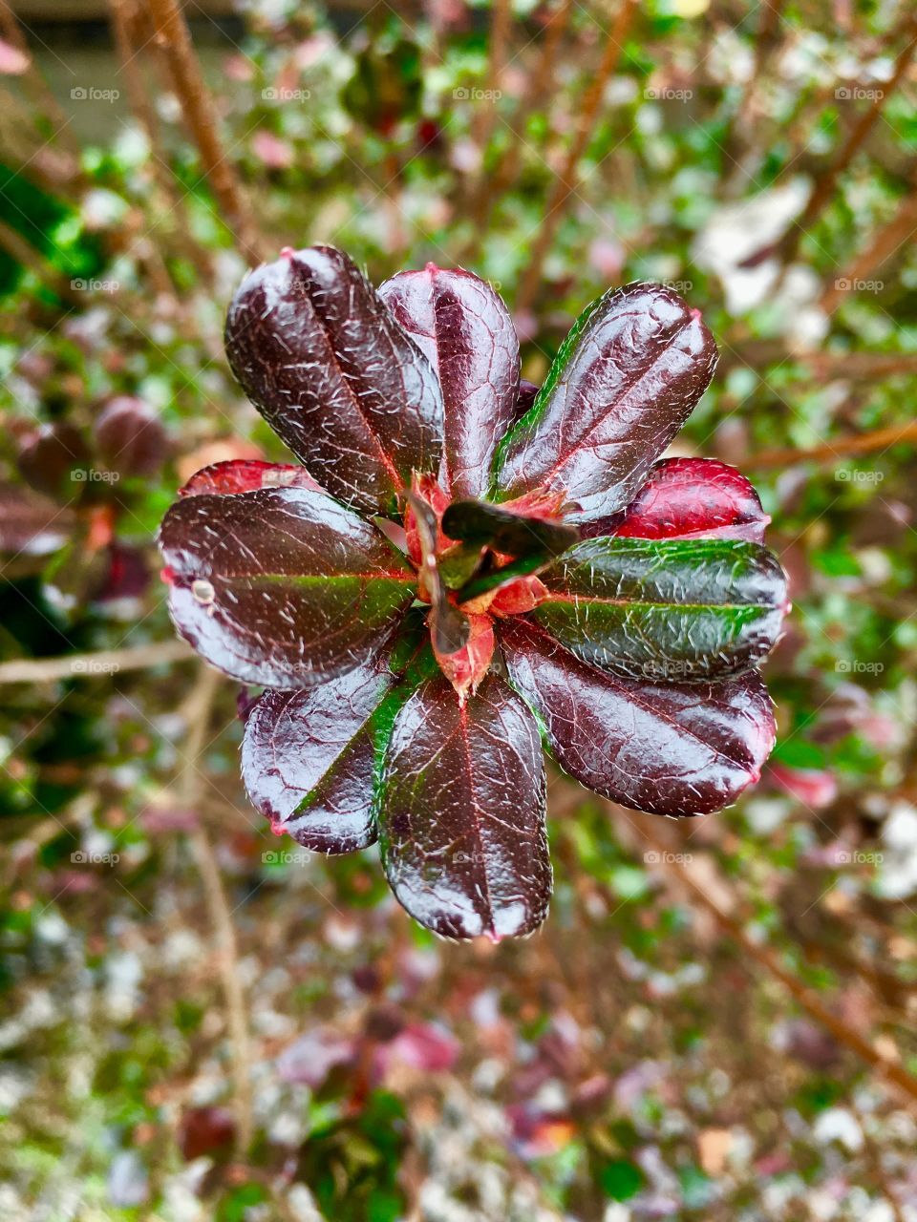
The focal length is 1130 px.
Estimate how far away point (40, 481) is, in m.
0.133
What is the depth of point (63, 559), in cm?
13.2
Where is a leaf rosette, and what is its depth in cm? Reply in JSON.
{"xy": [474, 579], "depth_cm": 6.9}
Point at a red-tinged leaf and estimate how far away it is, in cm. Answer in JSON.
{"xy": [642, 727], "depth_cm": 7.6}
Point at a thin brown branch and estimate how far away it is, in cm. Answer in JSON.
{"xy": [218, 906], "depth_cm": 16.4}
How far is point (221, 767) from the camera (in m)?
0.224
